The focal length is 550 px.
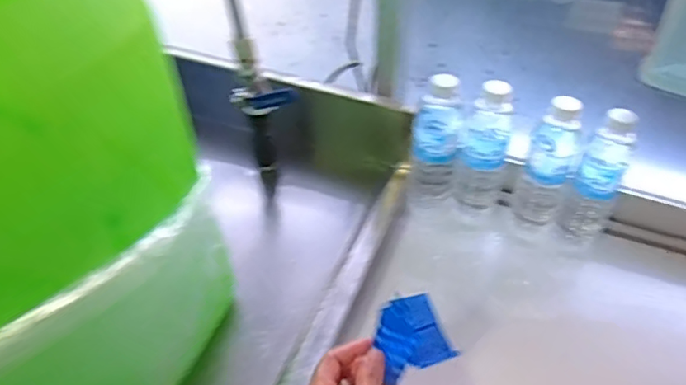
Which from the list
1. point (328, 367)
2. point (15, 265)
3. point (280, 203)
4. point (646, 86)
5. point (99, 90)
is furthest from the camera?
point (280, 203)

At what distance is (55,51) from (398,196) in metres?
0.48

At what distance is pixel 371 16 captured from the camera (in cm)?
71.4

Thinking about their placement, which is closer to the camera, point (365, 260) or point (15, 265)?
point (15, 265)

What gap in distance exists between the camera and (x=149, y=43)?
425 mm

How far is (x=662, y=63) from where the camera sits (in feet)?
1.93

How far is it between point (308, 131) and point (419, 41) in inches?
8.59

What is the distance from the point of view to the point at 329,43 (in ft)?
2.62

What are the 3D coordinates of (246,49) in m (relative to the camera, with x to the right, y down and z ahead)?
(-0.107, -0.162, 0.657)

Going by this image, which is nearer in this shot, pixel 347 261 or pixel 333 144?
pixel 347 261

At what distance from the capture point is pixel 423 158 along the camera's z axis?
70.2 centimetres

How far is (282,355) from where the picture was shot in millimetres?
583

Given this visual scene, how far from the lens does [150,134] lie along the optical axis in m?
0.43

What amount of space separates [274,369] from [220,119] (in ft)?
1.24

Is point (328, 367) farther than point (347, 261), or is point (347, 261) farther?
point (347, 261)

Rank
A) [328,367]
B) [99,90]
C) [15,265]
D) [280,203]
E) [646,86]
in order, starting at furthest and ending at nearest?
[280,203] → [646,86] → [328,367] → [99,90] → [15,265]

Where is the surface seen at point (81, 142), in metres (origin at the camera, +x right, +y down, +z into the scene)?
(-0.163, -0.031, 0.374)

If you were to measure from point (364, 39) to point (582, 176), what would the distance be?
13.12 inches

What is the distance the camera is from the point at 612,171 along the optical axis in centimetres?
62.1

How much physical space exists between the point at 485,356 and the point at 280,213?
34.0 cm

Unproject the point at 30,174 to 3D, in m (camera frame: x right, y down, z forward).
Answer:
(-0.179, -0.010, 0.346)

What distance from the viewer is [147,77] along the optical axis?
1.395ft

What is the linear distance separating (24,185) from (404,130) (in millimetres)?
478
